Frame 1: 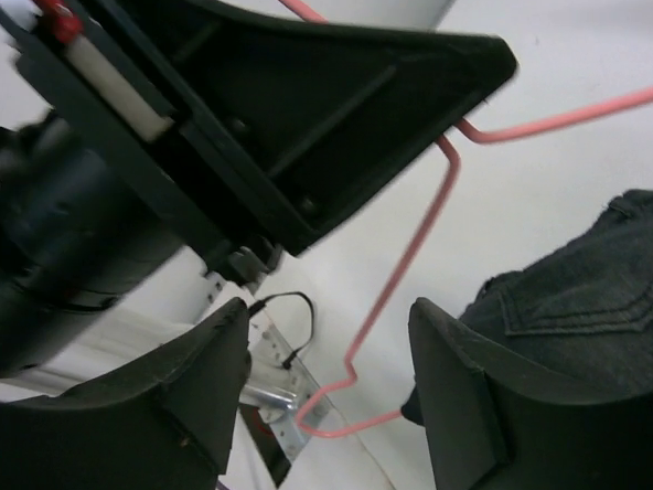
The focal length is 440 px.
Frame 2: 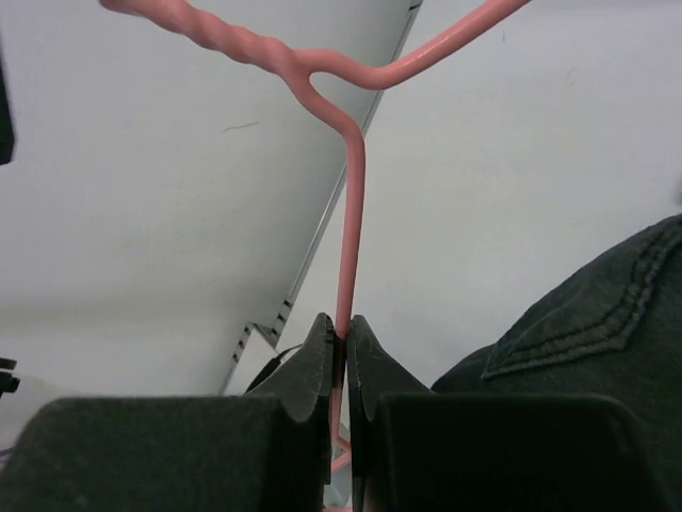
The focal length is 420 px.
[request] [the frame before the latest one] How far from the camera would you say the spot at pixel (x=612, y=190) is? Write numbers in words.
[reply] four hundred three millimetres
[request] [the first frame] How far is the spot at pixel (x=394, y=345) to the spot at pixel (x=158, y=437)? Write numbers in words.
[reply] four hundred forty-nine millimetres
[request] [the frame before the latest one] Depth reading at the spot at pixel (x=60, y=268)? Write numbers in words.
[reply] one hundred twenty-eight millimetres
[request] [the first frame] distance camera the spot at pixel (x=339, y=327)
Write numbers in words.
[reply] five hundred seventy-eight millimetres
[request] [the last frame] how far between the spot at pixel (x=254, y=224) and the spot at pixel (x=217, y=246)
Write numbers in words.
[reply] eighty-two millimetres
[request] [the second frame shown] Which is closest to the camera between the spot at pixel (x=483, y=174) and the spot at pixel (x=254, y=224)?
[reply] the spot at pixel (x=483, y=174)
